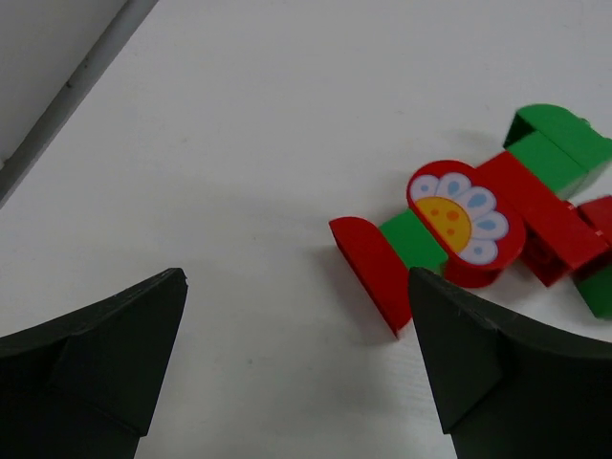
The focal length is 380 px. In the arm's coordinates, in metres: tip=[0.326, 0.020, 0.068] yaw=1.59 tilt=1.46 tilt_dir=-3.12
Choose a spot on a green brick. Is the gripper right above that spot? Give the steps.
Green brick: at (411, 239)
Where the gripper would land: (304, 323)
Gap right in the picture: about 0.054 m
Gap up in the picture: about 0.026 m
Picture right, in the arm's axes = (cos(yaw), sin(yaw)) = (cos(1.59), sin(1.59)) = (-0.019, 1.000)
Picture up, in the arm's axes = (-sin(yaw), cos(yaw)) = (-1.000, -0.019)
Move = gap right * picture right + gap up * picture up = 0.054 * (-0.019, 1.000) + 0.026 * (-1.000, -0.019) = (-0.027, 0.054) m
Goal = tip + move = (0.326, 0.020) + (-0.027, 0.054) = (0.299, 0.074) m
Length of the move = sqrt((-0.027)^2 + 0.054^2) = 0.060 m
Lined up (within 0.02 m)? 0.060 >= 0.02, so no
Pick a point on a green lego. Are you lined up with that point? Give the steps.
Green lego: at (594, 289)
Where the gripper would land: (304, 323)
Gap right in the picture: about 0.145 m
Gap up in the picture: about 0.008 m
Picture right, in the arm's axes = (cos(yaw), sin(yaw)) = (cos(1.59), sin(1.59)) = (-0.019, 1.000)
Picture up, in the arm's axes = (-sin(yaw), cos(yaw)) = (-1.000, -0.019)
Move = gap right * picture right + gap up * picture up = 0.145 * (-0.019, 1.000) + 0.008 * (-1.000, -0.019) = (-0.011, 0.145) m
Goal = tip + move = (0.326, 0.020) + (-0.011, 0.145) = (0.315, 0.165) m
Length of the move = sqrt((-0.011)^2 + 0.145^2) = 0.145 m
Lined up (within 0.02 m)? 0.145 >= 0.02, so no
